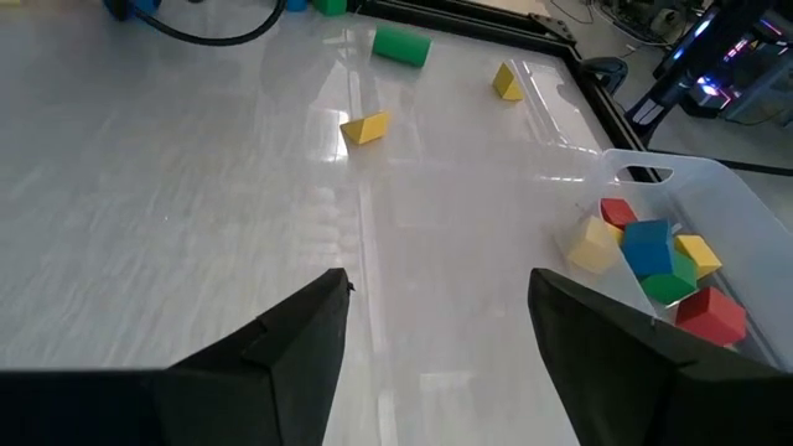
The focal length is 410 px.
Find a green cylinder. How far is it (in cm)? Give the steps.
Location: (400, 45)
Edges: (374, 37), (426, 53)
Span in the image = √((426 − 374)² + (53 − 37)²) = 54 px
Real span ≈ 6.0 cm
Distance from the camera = focal length × real span / span in the image = 410 × 6.0 / 54 = 45.6 cm
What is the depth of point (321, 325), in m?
0.081
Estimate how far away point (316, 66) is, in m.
0.419
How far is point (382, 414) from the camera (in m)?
0.231
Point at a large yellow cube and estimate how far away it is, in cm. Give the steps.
Location: (592, 254)
Edges: (585, 269), (607, 227)
Span in the image = √((607 − 585)² + (269 − 227)²) = 47 px
Real span ≈ 3.8 cm
Distance from the camera = focal length × real span / span in the image = 410 × 3.8 / 47 = 33.1 cm
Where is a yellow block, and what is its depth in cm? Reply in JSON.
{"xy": [692, 247], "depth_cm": 33.8}
